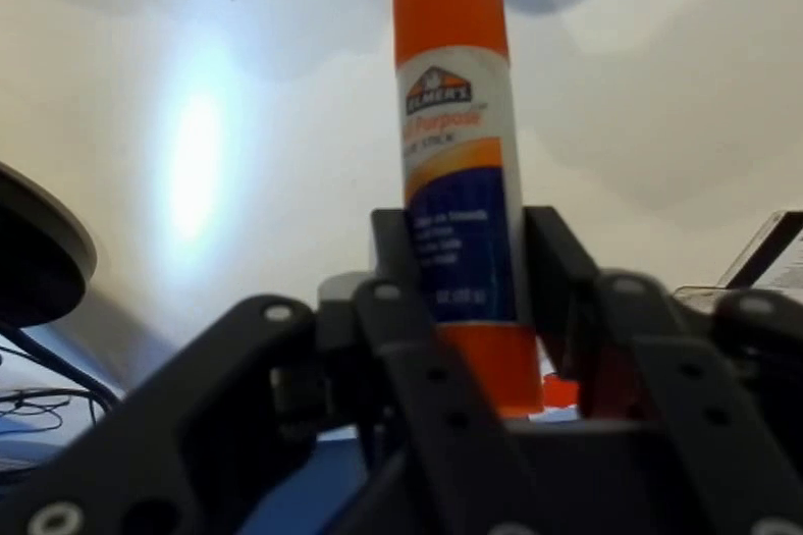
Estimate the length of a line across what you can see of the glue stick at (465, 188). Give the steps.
Physical size ≈ 2.5 cm
Opposite edges: (403, 194), (520, 183)
Size in pixels = √((520 - 403)² + (194 - 183)²) = 118 px
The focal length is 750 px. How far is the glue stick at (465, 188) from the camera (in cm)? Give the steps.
Distance = focal length × physical size / size in pixels = 750 × 2.5 / 118 = 15.9 cm
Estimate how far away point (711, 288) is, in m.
0.383
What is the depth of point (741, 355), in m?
0.116
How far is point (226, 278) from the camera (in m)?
0.380
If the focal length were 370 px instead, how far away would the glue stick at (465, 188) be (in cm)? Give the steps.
Distance = focal length × physical size / size in pixels = 370 × 2.5 / 118 = 7.8 cm
